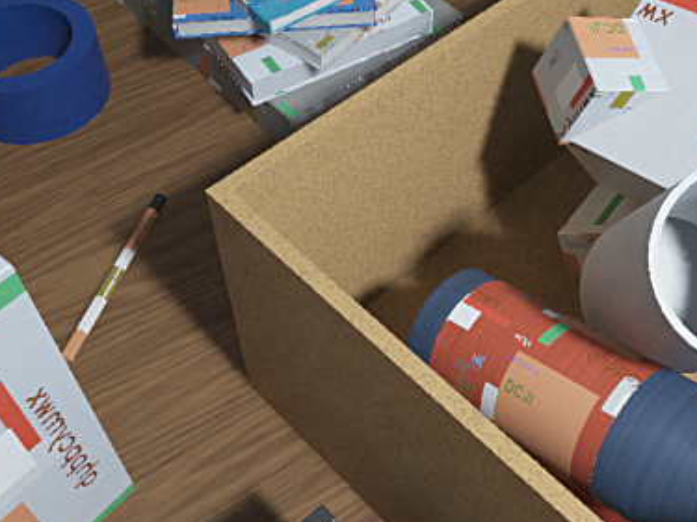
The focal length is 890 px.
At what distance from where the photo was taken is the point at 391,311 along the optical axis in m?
0.540

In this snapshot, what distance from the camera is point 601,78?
40.4 cm

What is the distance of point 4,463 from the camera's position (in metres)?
0.376

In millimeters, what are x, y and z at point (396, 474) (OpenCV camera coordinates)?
(22, 97, 402)

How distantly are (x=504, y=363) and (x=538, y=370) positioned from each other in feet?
0.052

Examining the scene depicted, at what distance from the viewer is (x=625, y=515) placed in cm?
35.4

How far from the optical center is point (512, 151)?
55.3cm

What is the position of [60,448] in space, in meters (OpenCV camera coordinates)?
(-0.128, 0.084, 0.403)

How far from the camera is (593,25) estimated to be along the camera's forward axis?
421mm

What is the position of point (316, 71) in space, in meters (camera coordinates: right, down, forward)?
(-0.021, -0.129, 0.611)

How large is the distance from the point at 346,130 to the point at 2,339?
172 mm

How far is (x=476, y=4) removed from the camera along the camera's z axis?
716mm

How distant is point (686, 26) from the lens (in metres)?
0.416

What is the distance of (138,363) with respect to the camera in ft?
1.725
